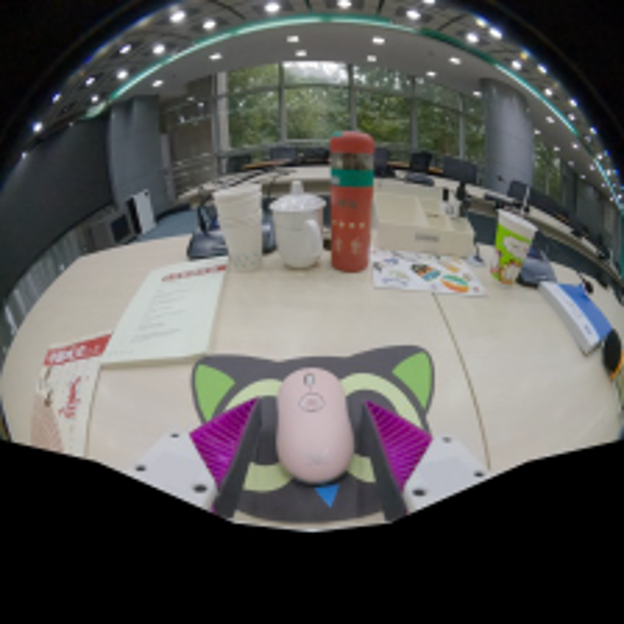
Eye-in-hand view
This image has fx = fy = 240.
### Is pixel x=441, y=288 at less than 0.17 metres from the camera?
No

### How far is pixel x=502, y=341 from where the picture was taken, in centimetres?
Somewhere near 25.5 centimetres.

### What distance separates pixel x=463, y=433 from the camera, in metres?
I'd say 0.171 metres.

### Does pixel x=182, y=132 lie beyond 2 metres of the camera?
Yes

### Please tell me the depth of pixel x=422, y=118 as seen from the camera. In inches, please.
Depth: 134.9 inches.

